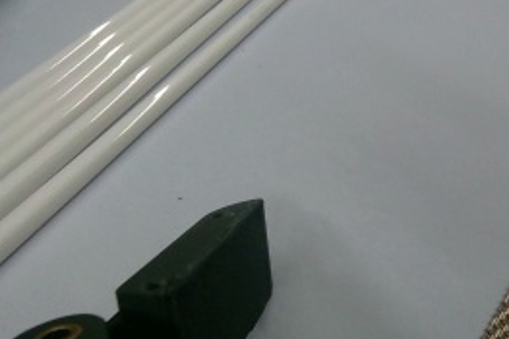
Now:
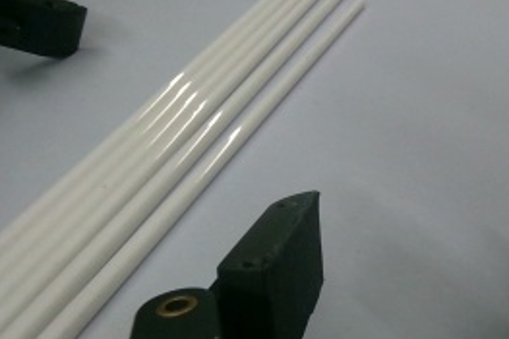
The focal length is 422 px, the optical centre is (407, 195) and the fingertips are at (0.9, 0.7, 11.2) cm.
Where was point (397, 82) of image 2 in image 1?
[352, 50]
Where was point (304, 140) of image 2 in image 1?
[244, 105]
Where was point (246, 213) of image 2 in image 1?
[168, 186]
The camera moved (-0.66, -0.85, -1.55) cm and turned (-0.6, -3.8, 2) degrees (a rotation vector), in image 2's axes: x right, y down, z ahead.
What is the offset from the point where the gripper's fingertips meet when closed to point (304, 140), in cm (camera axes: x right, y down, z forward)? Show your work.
Same point in image 1: (244, 105)
Lens distortion: small
Without the rotation = (244, 105) rotated by (0.6, 3.8, -2) degrees = (272, 108)
Disparity in x = 272 - 304 = -32 px
Pixels from centre = 272 - 407 = -135 px
Depth = (focal length × move right - pixels from centre × move ahead) / disparity = (422 × (-0.66) - (-135) × (-1.55)) / (-32) = (-278.52 - 209.25) / (-32) = -487.77 / (-32) = 15.2 cm
Right of the camera = (x - centre x) × depth / focal length = (304 - 407) × 15.2 / 422 = -3.7 cm
Down from the camera = (y - centre y) × depth / focal length = (140 - 195) × 15.2 / 422 = -2.0 cm
From the fingertips = (right, down, depth) - fingertips = (-3.7, -2.0, 15.2) - (0.9, 0.7, 11.2) = (-4.6, -2.7, 4.0) cm
Would the fingertips close on that exact spot? no
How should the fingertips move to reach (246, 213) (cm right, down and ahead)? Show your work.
Same point in image 1: (168, 186)
Lens distortion: small
Without the rotation = (168, 186) rotated by (0.6, 3.8, -2) degrees = (203, 190)
Disparity in x = 203 - 246 = -43 px
Pixels from centre = 203 - 407 = -204 px
Depth = (focal length × move right - pixels from centre × move ahead) / disparity = (422 × (-0.66) - (-204) × (-1.55)) / (-43) = (-278.52 - 316.2) / (-43) = -594.72 / (-43) = 13.8 cm
Right of the camera = (x - centre x) × depth / focal length = (246 - 407) × 13.8 / 422 = -5.3 cm
Down from the camera = (y - centre y) × depth / focal length = (213 - 195) × 13.8 / 422 = 0.6 cm
From the fingertips = (right, down, depth) - fingertips = (-5.3, 0.6, 13.8) - (0.9, 0.7, 11.2) = (-6.2, -0.1, 2.6) cm
Would the fingertips close on that exact spot? no
